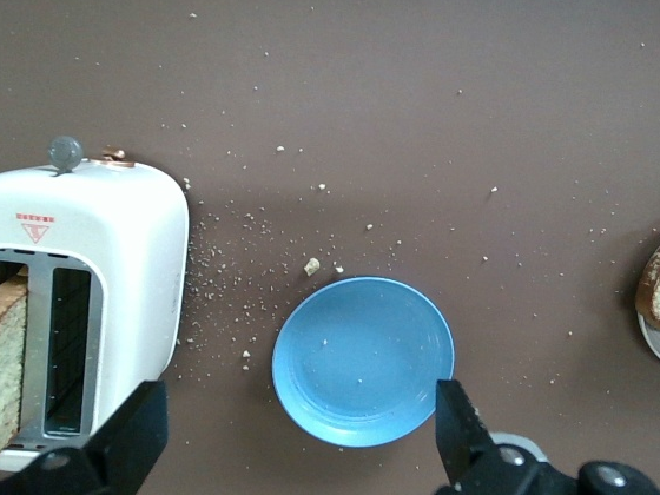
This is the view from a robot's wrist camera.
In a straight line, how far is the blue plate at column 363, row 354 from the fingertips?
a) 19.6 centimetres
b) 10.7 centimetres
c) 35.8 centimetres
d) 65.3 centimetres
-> c) 35.8 centimetres
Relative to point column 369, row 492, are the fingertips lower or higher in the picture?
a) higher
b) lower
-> a) higher
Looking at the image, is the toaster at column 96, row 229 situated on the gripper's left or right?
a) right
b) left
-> b) left
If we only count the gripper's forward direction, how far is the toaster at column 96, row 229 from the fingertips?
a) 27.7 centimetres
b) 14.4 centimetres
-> b) 14.4 centimetres
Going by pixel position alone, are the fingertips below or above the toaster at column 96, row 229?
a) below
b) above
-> a) below
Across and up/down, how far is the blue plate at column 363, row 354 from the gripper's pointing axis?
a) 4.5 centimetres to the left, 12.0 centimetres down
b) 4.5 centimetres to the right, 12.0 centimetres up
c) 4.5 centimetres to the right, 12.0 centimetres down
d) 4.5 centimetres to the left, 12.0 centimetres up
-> c) 4.5 centimetres to the right, 12.0 centimetres down
